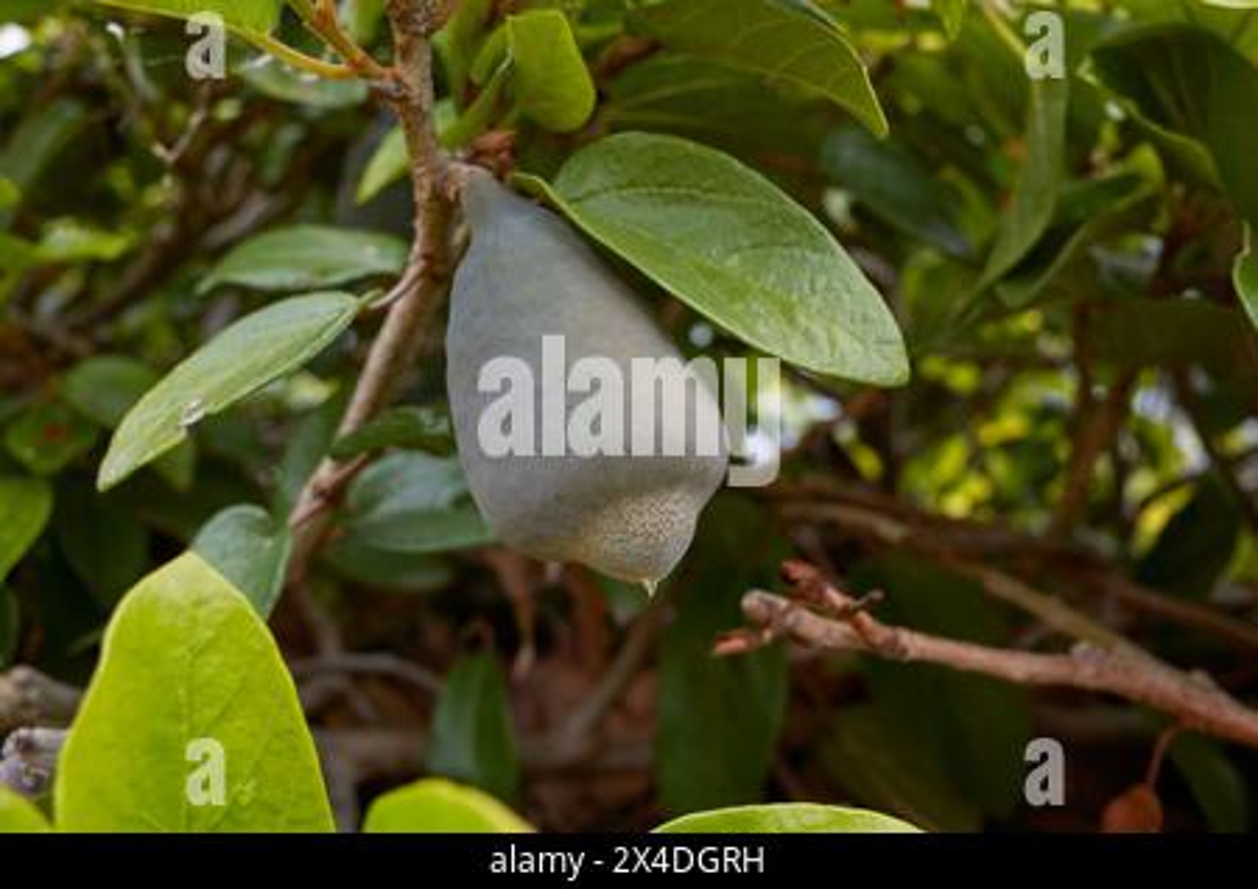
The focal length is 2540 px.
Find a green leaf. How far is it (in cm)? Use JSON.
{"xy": [733, 253], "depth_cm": 37.0}
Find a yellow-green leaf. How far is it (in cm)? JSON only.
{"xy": [188, 719], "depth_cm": 29.8}
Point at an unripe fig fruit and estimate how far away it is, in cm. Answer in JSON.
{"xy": [591, 331], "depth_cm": 34.7}
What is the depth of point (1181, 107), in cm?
44.1
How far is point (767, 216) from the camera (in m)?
0.374
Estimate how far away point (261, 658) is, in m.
0.301
